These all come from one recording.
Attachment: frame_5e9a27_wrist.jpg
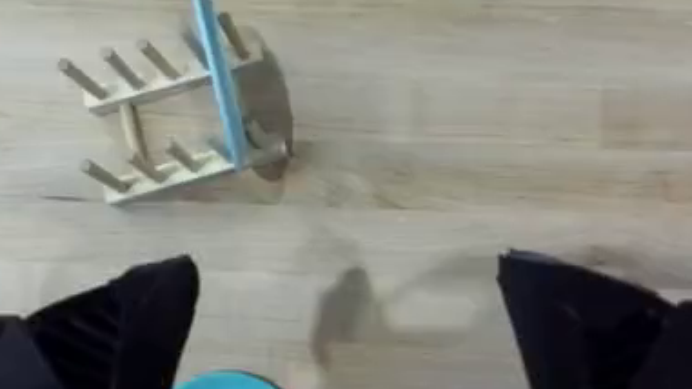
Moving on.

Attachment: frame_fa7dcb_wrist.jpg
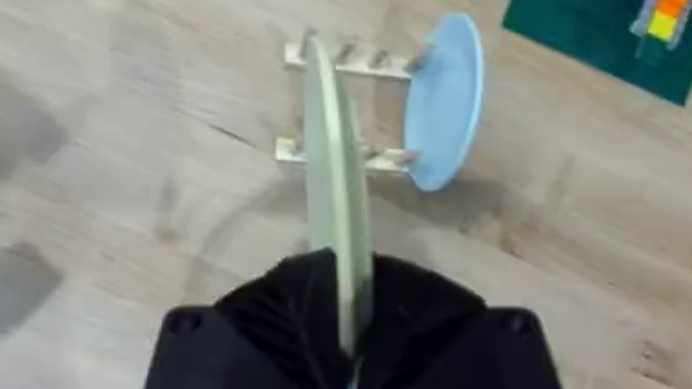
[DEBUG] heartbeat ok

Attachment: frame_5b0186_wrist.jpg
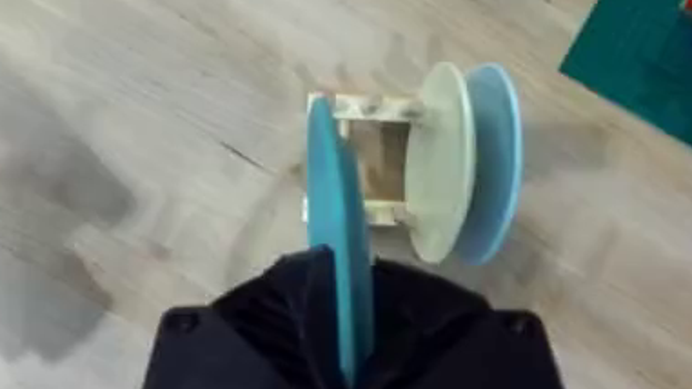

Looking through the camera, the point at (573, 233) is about 44.9 cm away.
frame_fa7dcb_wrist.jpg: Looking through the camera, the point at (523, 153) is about 50.6 cm away.
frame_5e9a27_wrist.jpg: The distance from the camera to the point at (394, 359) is 42.4 cm.
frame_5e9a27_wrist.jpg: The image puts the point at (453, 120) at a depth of 45.2 cm.
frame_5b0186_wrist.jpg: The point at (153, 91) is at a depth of 44.0 cm.
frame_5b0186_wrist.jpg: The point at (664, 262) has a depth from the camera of 45.2 cm.
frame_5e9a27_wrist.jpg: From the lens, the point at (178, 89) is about 46.4 cm away.
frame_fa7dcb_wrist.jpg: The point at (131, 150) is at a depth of 46.7 cm.
